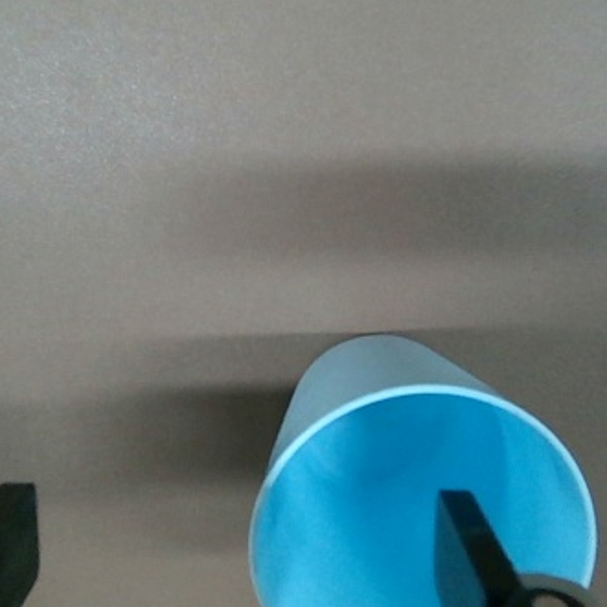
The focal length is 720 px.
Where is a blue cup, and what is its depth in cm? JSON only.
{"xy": [389, 427], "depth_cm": 23.8}
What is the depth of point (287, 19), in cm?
22.0
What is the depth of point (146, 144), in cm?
22.6
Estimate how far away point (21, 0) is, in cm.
21.9
